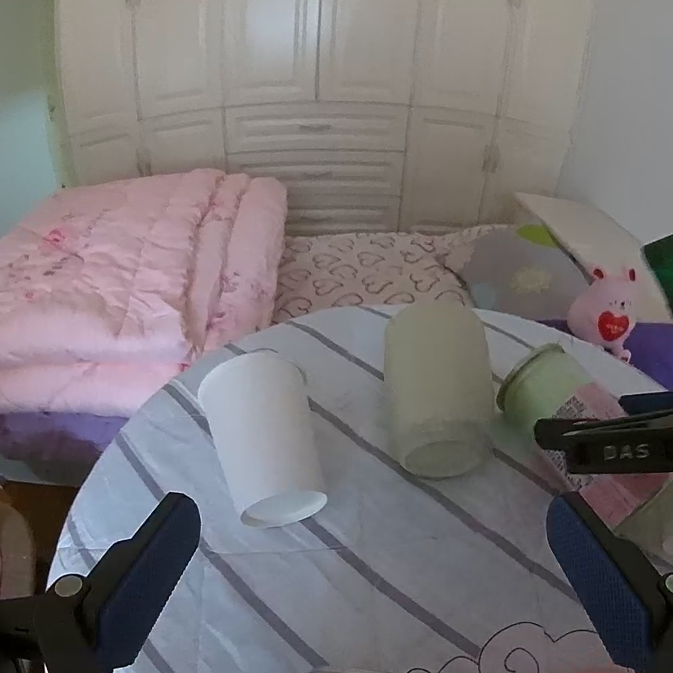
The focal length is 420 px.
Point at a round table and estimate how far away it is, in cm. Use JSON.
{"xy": [353, 608], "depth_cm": 20.4}
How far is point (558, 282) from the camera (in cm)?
101.7
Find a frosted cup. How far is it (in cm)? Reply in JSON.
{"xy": [438, 390], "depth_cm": 24.8}
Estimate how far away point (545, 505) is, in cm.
25.6
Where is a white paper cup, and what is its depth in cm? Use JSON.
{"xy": [268, 435], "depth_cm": 21.9}
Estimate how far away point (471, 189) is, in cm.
178.7
